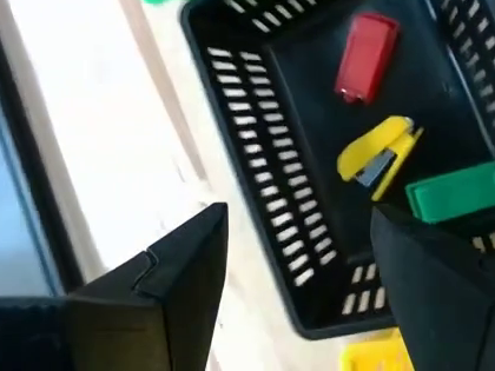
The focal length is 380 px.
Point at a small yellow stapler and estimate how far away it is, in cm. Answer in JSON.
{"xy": [375, 154], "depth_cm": 17.2}
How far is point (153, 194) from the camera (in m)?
0.252
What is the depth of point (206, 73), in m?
0.167
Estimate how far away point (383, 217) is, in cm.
9.6
